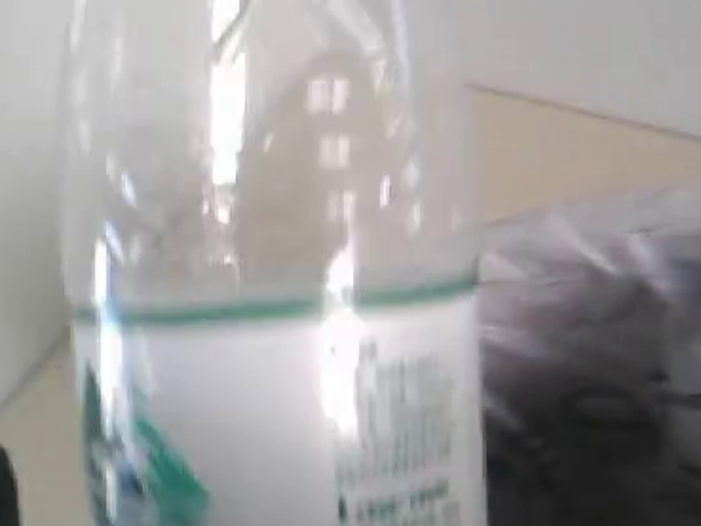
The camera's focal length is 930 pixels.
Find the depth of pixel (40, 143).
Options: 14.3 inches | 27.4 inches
27.4 inches
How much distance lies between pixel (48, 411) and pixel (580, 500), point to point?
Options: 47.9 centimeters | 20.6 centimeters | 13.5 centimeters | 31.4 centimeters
47.9 centimeters
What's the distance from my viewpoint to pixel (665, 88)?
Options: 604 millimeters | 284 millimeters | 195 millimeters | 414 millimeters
604 millimeters
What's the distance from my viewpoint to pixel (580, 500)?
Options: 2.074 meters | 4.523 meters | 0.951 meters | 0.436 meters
0.436 meters
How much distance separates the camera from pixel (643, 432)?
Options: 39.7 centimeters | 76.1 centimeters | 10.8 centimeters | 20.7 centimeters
39.7 centimeters
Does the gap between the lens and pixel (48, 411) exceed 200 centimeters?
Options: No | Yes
No
